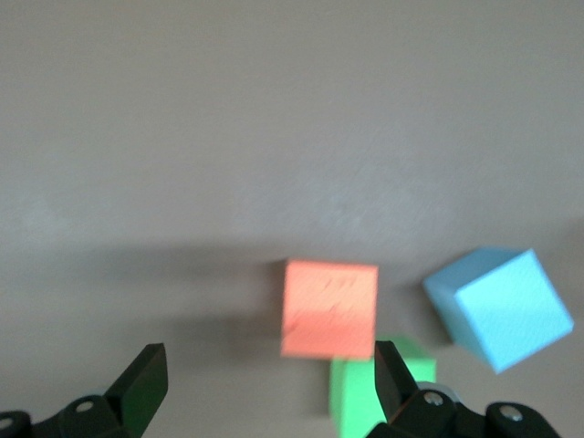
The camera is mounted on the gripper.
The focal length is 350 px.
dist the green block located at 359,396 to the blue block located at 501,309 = 4.4 inches
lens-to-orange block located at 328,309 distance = 9.1 inches
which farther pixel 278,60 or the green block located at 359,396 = pixel 278,60
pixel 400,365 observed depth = 5.0 inches
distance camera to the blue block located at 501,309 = 9.2 inches
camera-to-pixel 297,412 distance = 11.2 inches
